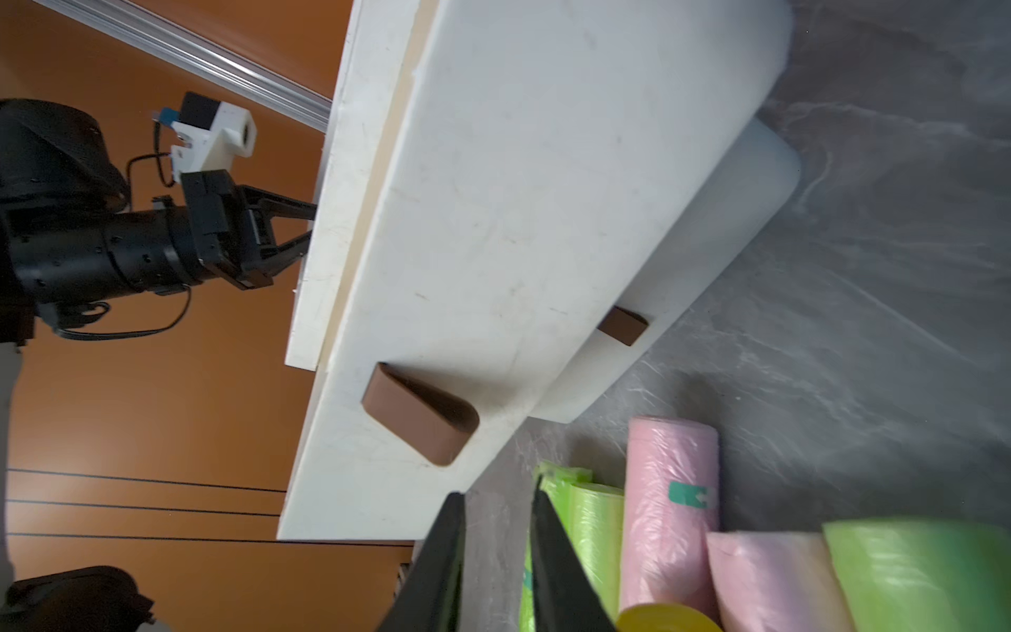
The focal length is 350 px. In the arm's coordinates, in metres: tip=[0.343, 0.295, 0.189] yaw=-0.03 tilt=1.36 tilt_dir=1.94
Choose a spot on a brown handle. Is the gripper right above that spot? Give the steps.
Brown handle: at (426, 415)
Where the gripper would land: (784, 546)
Gap right in the image ≈ -0.012 m
Gap up in the image ≈ 0.026 m
Image right, in the arm's axes = (cos(yaw), sin(yaw)) = (cos(-0.03), sin(-0.03)) = (1.000, -0.030)
Image up, in the arm's axes = (-sin(yaw), cos(yaw)) = (0.030, 1.000)
Move = gap right × image right + gap up × image up = -0.012 × (1.000, -0.030) + 0.026 × (0.030, 1.000) = (-0.011, 0.026) m
Target = tip + move = (0.343, 0.295) + (-0.011, 0.026) = (0.332, 0.321) m
Length of the move = √((-0.011)² + 0.026²) = 0.028 m
Lined up (within 0.02 m)? 0.028 ≥ 0.02, so no
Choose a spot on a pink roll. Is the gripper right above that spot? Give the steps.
Pink roll: at (672, 470)
Where the gripper would land: (784, 546)
Gap right in the image ≈ -0.040 m
Gap up in the image ≈ 0.037 m
Image right, in the arm's axes = (cos(yaw), sin(yaw)) = (cos(-0.03), sin(-0.03)) = (1.000, -0.030)
Image up, in the arm's axes = (-sin(yaw), cos(yaw)) = (0.030, 1.000)
Move = gap right × image right + gap up × image up = -0.040 × (1.000, -0.030) + 0.037 × (0.030, 1.000) = (-0.039, 0.038) m
Target = tip + move = (0.343, 0.295) + (-0.039, 0.038) = (0.304, 0.333) m
Length of the move = √((-0.039)² + 0.038²) = 0.054 m
Lined up (within 0.02 m)? 0.054 ≥ 0.02, so no
